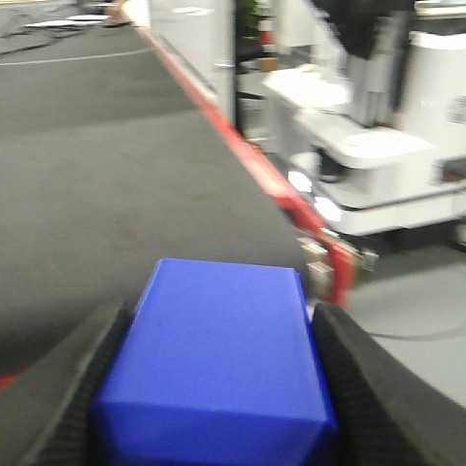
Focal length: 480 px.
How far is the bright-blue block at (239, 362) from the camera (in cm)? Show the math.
Physical span ~ 4.0 cm
Edges: (114, 362), (316, 362)
Span in the image = 316 - 114 = 202 px
Depth = focal length * physical span / span in the image = 480 * 4.0 / 202 = 9.5 cm
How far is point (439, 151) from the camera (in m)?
1.619
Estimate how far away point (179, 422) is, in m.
0.083
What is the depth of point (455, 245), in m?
1.953
